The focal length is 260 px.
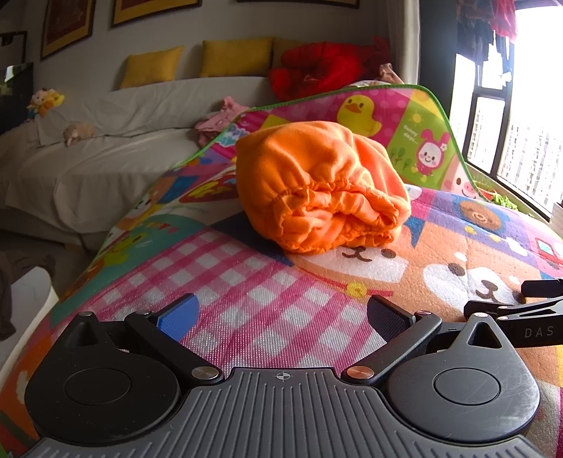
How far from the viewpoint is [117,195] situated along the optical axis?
0.772 m

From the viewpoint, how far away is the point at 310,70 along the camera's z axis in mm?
1016

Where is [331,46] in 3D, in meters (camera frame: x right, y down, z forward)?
(0.228, -0.845, 0.958)

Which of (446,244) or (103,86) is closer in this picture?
(446,244)

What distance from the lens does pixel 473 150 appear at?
8.479 ft

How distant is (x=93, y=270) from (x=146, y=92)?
1389 millimetres

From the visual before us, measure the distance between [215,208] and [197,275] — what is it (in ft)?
0.428

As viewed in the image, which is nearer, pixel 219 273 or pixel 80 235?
pixel 219 273

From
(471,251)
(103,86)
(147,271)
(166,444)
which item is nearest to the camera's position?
(166,444)

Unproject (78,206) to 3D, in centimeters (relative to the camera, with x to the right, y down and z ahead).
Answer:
(-79.1, -10.4, 80.1)

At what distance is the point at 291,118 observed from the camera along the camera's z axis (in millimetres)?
731

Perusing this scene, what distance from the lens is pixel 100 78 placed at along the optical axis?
1279mm

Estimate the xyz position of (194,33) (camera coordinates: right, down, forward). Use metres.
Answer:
(-0.525, -1.195, 1.180)

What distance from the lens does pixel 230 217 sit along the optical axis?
292mm

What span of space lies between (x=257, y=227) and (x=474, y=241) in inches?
11.13

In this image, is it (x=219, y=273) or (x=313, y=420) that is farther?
(x=219, y=273)

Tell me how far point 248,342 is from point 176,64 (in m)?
1.648

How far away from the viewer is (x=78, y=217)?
82.2 centimetres

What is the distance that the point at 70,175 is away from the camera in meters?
0.765

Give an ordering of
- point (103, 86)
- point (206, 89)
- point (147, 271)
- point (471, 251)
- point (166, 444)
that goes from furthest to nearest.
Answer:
point (103, 86) → point (206, 89) → point (471, 251) → point (147, 271) → point (166, 444)

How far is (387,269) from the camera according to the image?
0.757 feet

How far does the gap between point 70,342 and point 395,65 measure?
4.020 ft

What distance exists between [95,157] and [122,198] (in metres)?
0.295
